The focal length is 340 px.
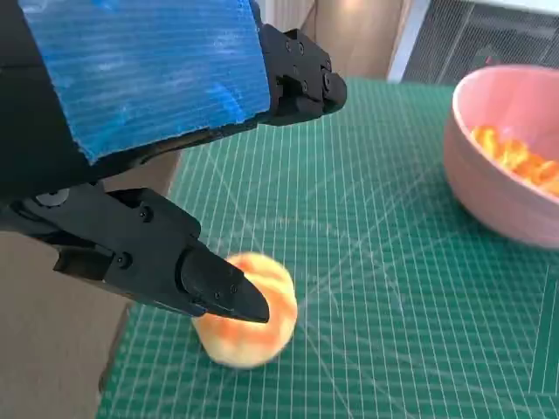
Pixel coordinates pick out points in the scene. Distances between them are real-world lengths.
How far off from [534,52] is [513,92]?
1.131m

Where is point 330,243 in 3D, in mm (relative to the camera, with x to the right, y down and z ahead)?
(44, 27, 290)

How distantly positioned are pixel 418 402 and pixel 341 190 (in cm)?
18.3

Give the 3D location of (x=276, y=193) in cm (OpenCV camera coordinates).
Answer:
(-0.2, -1.7, 32.1)

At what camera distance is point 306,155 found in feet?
1.163

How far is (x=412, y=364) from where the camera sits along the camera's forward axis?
0.767 feet

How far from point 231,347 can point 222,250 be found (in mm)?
106

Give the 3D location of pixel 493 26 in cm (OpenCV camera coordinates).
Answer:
(72.5, -62.6, 114.5)

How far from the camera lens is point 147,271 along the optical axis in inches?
3.24

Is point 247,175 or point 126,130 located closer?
point 126,130

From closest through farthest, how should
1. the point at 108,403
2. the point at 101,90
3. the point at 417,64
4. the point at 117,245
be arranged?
the point at 101,90, the point at 117,245, the point at 108,403, the point at 417,64

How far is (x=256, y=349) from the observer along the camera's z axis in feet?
0.609

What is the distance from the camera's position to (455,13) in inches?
44.75

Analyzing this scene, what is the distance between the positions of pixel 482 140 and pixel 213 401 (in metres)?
0.312

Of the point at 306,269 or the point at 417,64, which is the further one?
the point at 417,64

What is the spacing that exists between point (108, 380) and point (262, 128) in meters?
0.270

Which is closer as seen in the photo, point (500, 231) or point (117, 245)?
point (117, 245)

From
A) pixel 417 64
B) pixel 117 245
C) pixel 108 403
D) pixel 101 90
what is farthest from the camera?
pixel 417 64

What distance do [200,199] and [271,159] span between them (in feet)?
0.277

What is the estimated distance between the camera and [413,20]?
1.181 metres

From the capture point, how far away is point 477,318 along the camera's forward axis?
25.8cm

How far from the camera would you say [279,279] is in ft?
0.682

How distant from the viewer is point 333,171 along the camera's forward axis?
0.343 m
